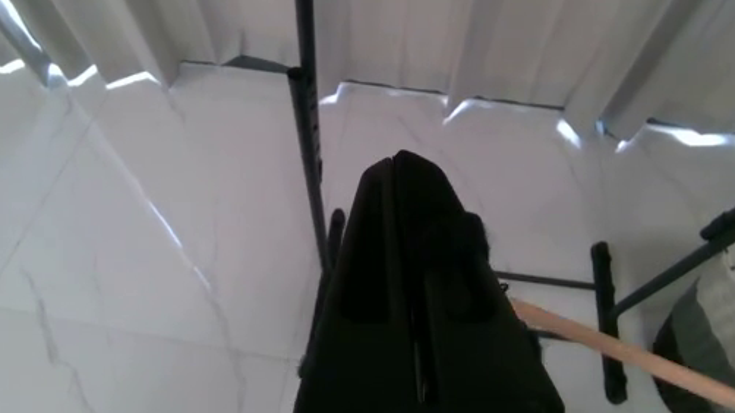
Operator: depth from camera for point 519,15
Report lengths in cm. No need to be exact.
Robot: 133 cm
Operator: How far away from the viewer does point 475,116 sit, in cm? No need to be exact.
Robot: 156 cm
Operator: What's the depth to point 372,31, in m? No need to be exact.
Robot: 1.43 m
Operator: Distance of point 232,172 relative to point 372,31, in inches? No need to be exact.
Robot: 24 in
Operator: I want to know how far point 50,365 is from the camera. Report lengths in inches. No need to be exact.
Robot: 44 in
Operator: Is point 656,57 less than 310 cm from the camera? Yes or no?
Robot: Yes
